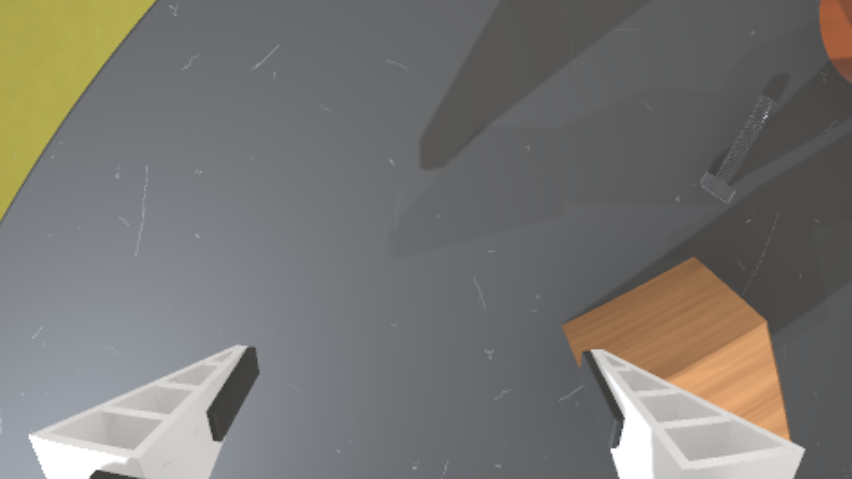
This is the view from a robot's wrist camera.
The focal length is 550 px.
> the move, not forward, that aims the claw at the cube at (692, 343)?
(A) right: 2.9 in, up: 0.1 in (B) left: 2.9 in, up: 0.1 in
(A)
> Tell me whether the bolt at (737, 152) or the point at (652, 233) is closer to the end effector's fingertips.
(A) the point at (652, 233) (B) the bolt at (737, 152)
(A)
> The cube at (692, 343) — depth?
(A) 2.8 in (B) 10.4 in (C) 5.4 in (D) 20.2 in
(C)
